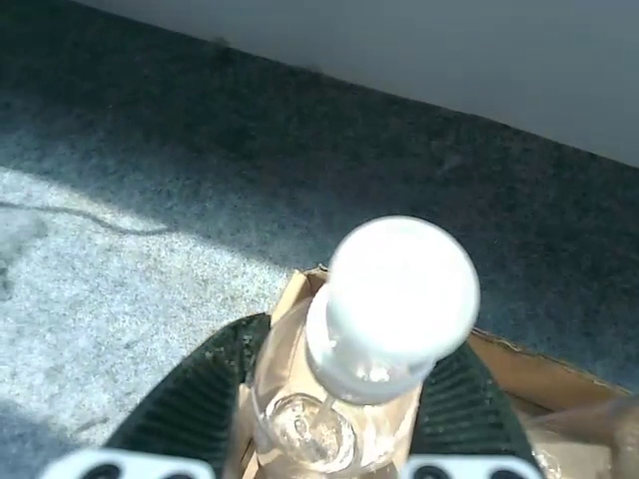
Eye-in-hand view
* **distance camera to the surface at <598, 49> (millimetres):** 202
* **sensor-to-surface at <495, 407> distance (millimetres):** 85
* **which farther the surface at <105, 38> or the surface at <564, 430>:** surface at <105, 38>
* **measured depth of the surface at <544, 270> (millimetres):** 219
* **the surface at <219, 320> observed depth (millimetres):** 205
* **the surface at <145, 330> camera range (millimetres):** 203
* **distance the surface at <105, 38> to the surface at <145, 330> (millimetres):** 197
